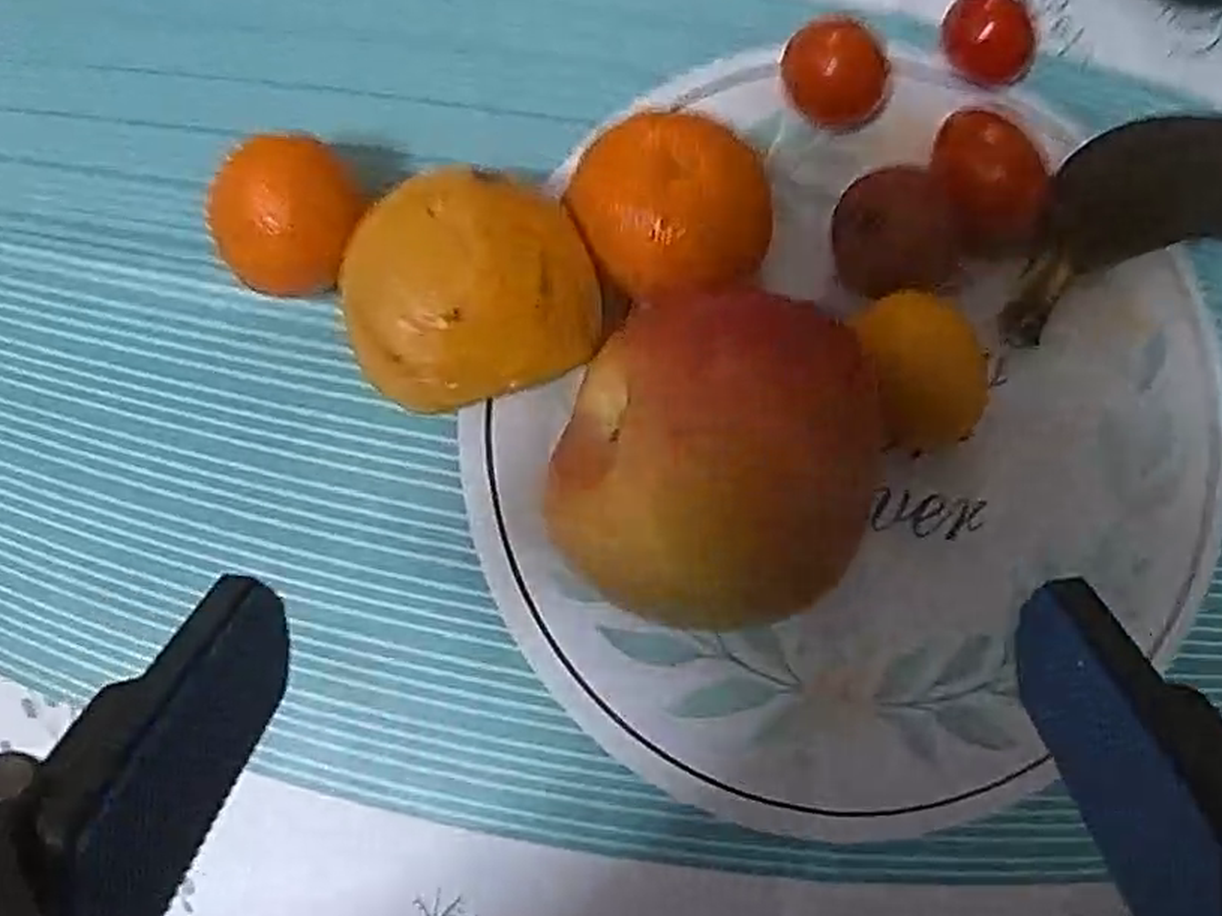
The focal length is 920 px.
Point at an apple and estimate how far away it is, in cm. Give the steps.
Position in the image: (717, 456)
Edge pixels: (669, 625), (764, 292)
Size in pixels = sqrt((764 - 669)^2 + (625 - 292)^2) = 346 px
True size ≈ 6.4 cm
Depth = focal length * true size / size in pixels = 920 * 6.4 / 346 = 17.0 cm
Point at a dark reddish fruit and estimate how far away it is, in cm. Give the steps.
Position in the image: (891, 227)
Edge pixels: (830, 238), (955, 223)
Size in pixels = sqrt((955 - 830)^2 + (238 - 223)^2) = 126 px
True size ≈ 3.0 cm
Depth = focal length * true size / size in pixels = 920 * 3.0 / 126 = 21.9 cm
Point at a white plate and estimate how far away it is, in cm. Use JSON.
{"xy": [867, 714], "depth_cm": 20.1}
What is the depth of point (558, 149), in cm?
23.4
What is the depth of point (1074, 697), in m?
0.093
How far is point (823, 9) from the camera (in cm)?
24.8
